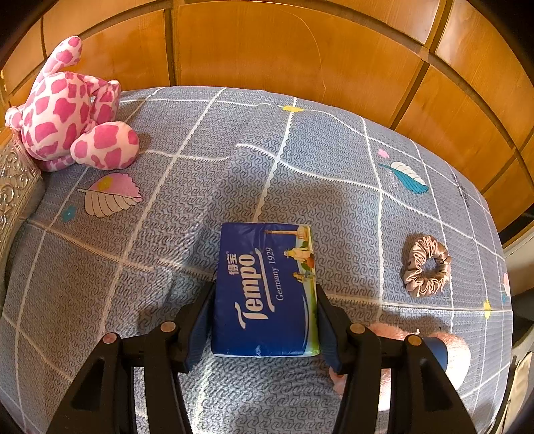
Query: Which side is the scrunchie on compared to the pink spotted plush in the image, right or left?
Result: Right.
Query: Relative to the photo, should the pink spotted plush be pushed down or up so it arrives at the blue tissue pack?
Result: Down.
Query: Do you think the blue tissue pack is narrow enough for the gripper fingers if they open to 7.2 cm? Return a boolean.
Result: True
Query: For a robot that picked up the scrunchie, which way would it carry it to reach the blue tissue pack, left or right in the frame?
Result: Left.
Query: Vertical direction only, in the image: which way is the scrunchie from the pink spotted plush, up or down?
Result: Down.
